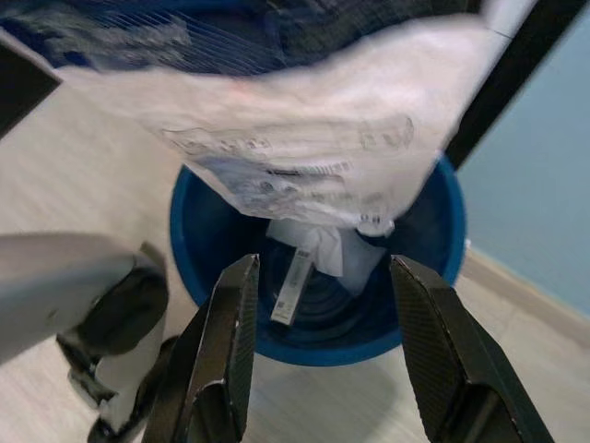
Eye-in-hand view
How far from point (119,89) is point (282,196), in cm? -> 16.7 centimetres
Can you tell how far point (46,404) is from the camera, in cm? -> 61.0 centimetres
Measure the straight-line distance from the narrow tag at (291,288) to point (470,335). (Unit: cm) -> 52.1 centimetres
